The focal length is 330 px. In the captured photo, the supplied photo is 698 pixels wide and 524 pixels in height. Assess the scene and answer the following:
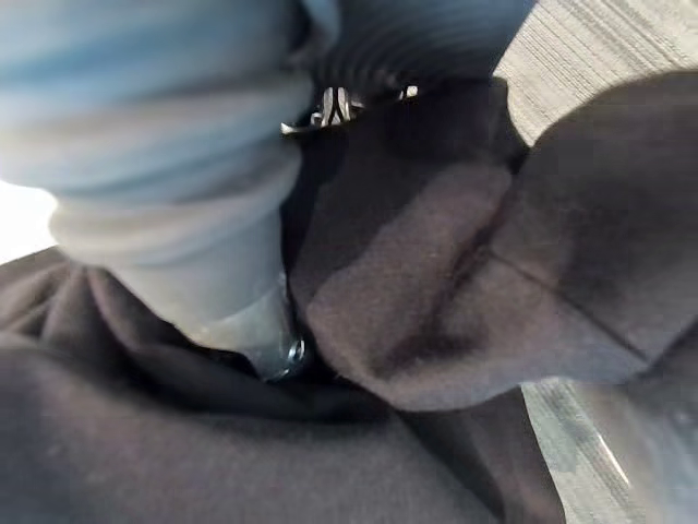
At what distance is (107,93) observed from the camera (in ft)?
0.135

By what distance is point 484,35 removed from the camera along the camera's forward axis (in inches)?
3.07

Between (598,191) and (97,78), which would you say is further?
(598,191)

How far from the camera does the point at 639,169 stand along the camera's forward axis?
0.078 metres

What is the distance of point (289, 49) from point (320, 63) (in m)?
0.042

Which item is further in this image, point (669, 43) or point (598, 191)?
point (669, 43)

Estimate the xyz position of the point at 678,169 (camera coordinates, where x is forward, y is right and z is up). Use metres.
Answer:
(0.075, 0.078, 0.024)

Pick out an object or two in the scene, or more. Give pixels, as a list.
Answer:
- black cloth (436,307)

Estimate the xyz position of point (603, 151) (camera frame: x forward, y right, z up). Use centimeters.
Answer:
(8.4, 6.7, 3.2)

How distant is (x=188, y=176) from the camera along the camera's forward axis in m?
0.053

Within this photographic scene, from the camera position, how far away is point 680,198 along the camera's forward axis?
0.239 feet

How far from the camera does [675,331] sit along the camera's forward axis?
2.77 inches

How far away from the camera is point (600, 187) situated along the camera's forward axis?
0.270ft

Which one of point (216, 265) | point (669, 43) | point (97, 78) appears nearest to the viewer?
point (97, 78)

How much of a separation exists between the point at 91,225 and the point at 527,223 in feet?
0.288

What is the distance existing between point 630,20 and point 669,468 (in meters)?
0.808

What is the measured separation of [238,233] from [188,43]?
0.029 m

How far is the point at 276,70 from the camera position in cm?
5.2
